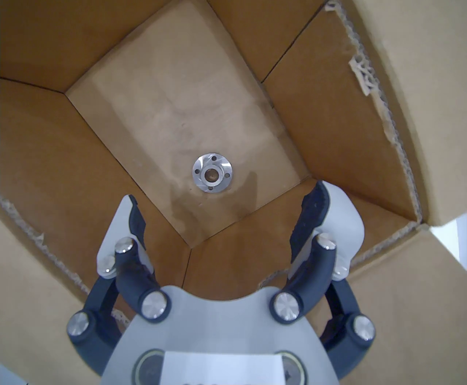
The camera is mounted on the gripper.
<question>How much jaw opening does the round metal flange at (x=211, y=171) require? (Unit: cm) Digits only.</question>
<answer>5.4</answer>
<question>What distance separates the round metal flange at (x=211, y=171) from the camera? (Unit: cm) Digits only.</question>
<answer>24.0</answer>
